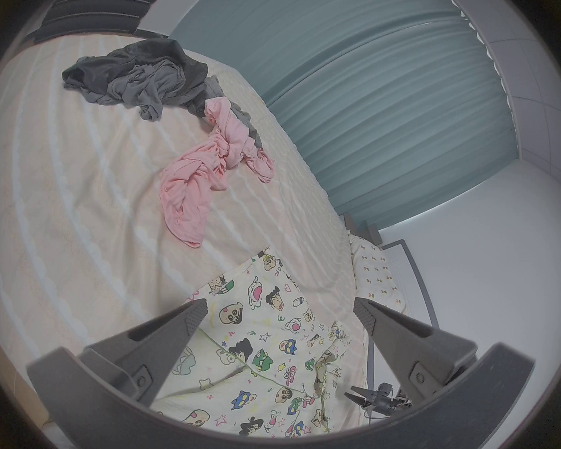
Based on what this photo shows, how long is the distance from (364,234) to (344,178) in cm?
61.7

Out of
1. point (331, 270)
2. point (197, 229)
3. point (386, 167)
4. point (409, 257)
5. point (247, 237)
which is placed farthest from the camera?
point (386, 167)

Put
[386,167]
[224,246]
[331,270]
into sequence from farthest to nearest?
[386,167], [331,270], [224,246]

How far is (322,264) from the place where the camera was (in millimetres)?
637

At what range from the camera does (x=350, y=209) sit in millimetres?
1639

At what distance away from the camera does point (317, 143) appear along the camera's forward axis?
4.206 feet

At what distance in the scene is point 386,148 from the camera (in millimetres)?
1135

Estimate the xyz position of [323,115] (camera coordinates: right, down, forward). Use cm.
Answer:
(36.0, -91.3, 113.9)

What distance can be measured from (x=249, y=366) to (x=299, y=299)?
0.211 metres

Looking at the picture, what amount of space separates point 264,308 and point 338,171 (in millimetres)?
1379

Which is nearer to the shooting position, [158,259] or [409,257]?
[158,259]

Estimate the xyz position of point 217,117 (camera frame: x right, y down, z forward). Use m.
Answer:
(-0.157, -0.266, 0.329)

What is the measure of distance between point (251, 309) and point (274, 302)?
0.069m

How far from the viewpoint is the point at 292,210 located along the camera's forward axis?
59.7 centimetres

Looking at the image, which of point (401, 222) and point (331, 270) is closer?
point (331, 270)

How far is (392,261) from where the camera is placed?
116.2cm

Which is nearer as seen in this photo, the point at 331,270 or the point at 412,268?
the point at 331,270

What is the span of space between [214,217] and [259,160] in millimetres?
290

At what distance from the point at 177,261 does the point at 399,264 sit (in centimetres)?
147.4

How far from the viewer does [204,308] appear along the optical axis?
9.1 centimetres

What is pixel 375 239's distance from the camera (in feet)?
4.636

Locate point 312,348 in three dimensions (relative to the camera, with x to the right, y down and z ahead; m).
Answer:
(0.089, 0.340, 0.361)

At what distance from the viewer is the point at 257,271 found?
0.323 meters
